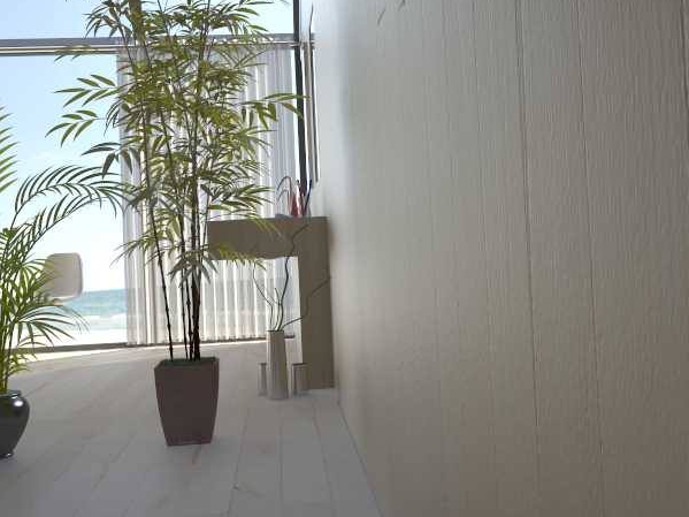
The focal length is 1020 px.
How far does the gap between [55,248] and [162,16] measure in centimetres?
1451

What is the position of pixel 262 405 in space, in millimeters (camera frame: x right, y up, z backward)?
(-331, -600, -4226)

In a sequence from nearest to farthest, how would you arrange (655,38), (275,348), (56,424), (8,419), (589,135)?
(655,38)
(589,135)
(8,419)
(56,424)
(275,348)

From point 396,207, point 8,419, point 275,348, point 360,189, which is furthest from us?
point 275,348

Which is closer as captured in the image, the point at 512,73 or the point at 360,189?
the point at 512,73

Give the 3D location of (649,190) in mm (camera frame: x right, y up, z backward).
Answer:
(179, 40, -589)

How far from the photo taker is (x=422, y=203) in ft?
5.00

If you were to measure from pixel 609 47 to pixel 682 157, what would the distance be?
0.14m

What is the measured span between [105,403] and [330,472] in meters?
1.90

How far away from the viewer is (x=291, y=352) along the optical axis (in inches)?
246

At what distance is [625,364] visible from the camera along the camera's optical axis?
0.65 meters

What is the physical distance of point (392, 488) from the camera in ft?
7.15

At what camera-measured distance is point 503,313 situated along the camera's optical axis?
1005 mm

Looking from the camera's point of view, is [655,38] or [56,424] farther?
[56,424]

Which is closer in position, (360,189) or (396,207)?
(396,207)

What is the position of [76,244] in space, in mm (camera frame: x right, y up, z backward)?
(-4423, 239, -17156)

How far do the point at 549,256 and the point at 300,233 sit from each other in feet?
12.5

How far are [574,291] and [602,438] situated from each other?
111mm

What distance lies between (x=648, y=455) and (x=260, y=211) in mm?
6494

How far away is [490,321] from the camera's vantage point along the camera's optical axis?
1.07m

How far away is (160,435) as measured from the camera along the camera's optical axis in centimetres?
367

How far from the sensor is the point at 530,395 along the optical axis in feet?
2.98

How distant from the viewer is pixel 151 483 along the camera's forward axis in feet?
9.62
